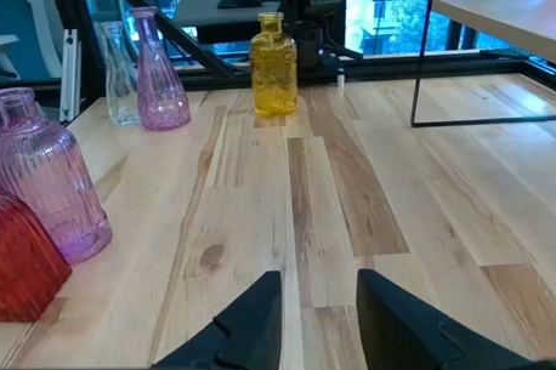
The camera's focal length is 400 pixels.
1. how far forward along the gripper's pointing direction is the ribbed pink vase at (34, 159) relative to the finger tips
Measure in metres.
0.170 metres.
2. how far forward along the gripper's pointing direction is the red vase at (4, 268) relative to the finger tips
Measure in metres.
0.125 metres.
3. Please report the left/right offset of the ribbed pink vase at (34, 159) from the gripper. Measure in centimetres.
Left 18.2 centimetres.
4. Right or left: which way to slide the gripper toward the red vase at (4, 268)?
Left.
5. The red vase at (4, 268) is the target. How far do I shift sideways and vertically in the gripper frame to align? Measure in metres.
Left 0.188 metres, then down 0.060 metres.
